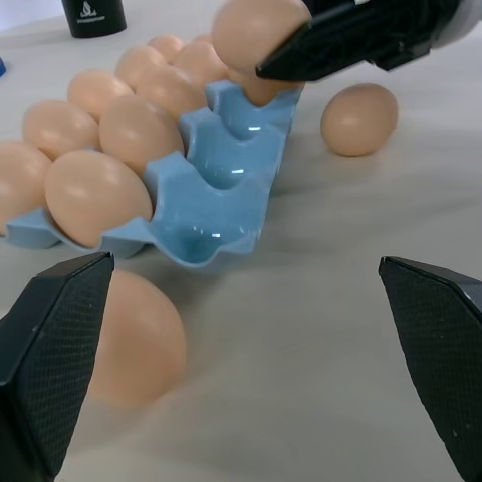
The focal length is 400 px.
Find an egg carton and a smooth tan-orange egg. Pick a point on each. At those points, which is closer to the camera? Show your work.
Egg carton: pixel (210, 195), depth ≈ 18.6 cm
Smooth tan-orange egg: pixel (141, 360), depth ≈ 12.0 cm
Compare the depths: 12.0 < 18.6
Closer: smooth tan-orange egg
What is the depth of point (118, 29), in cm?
55.2
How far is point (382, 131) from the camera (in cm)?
22.8
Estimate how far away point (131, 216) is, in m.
0.169
